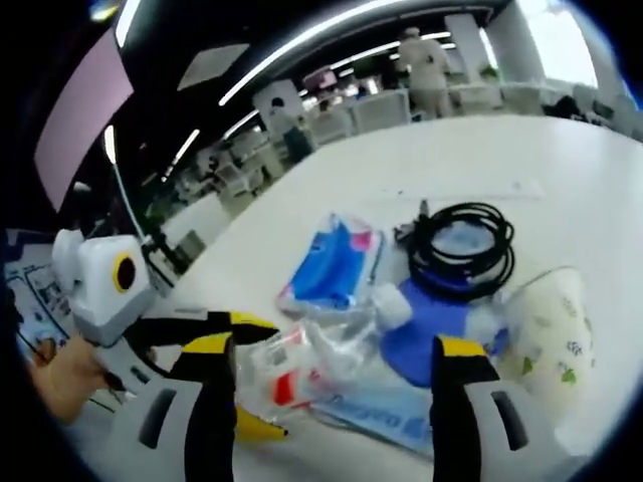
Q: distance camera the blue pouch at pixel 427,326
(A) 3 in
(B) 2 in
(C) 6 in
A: C
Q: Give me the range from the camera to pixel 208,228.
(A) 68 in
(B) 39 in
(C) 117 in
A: A
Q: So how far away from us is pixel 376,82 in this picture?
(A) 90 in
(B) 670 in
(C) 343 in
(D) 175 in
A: A
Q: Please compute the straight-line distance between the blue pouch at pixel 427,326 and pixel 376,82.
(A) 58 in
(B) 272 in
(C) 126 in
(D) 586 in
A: C
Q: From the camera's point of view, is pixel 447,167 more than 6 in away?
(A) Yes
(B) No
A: A
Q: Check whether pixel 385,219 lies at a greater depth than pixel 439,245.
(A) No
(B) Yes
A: B
